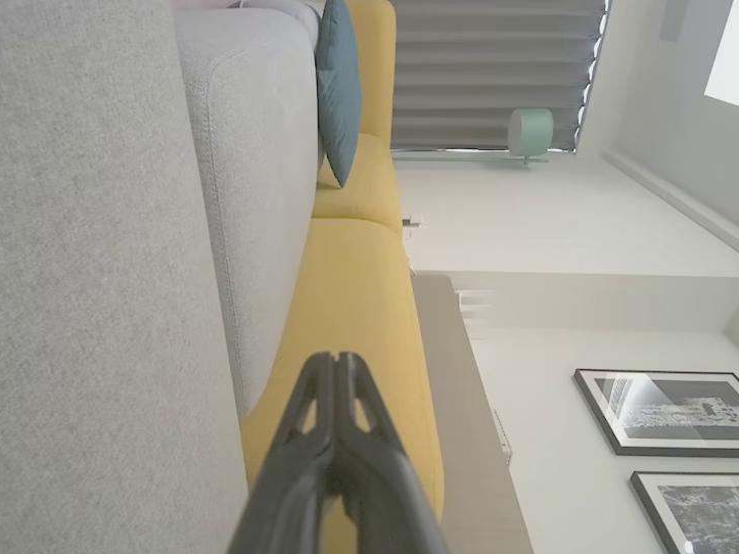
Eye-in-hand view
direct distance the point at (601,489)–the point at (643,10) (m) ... 3.3
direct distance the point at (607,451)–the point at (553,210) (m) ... 1.5
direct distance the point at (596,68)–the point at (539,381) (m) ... 2.7
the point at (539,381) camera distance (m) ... 2.0
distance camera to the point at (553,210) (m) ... 2.9
